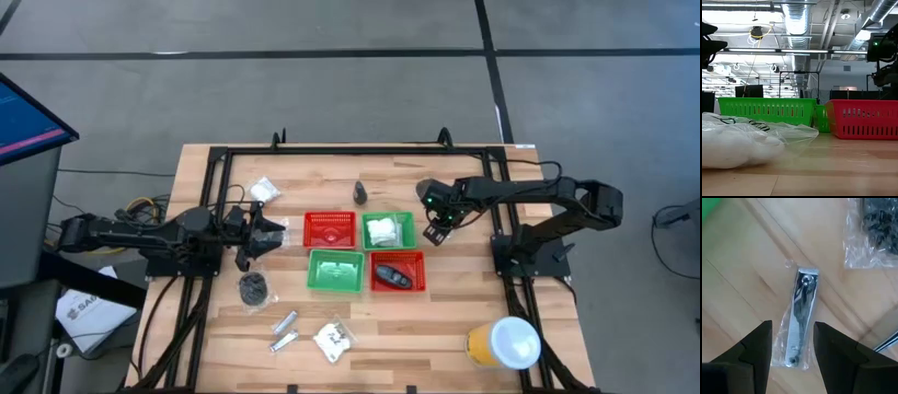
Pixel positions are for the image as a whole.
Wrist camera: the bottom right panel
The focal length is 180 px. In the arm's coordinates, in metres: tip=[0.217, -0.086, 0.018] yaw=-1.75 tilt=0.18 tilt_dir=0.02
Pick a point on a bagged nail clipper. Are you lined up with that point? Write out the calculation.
Bagged nail clipper: at (799, 315)
Going straight down, the gripper lands at: (790, 314)
Offset right in the image ≈ 0.006 m
Offset up in the image ≈ -0.001 m
Image right, in the arm's axes = (cos(yaw), sin(yaw)) = (cos(-1.75), sin(-1.75)) = (-0.178, -0.984)
Image up, in the arm's axes = (-sin(yaw), cos(yaw)) = (0.984, -0.178)
Move = offset right × image right + offset up × image up = 0.006 × (-0.178, -0.984) + (-0.001) × (0.984, -0.178) = (-0.002, -0.006) m
Goal = tip + move = (0.217, -0.086) + (-0.002, -0.006) = (0.215, -0.092) m
Length of the move = √((-0.002)² + (-0.006)²) = 0.006 m
Lined up (within 0.02 m)? 0.006 < 0.02, so yes
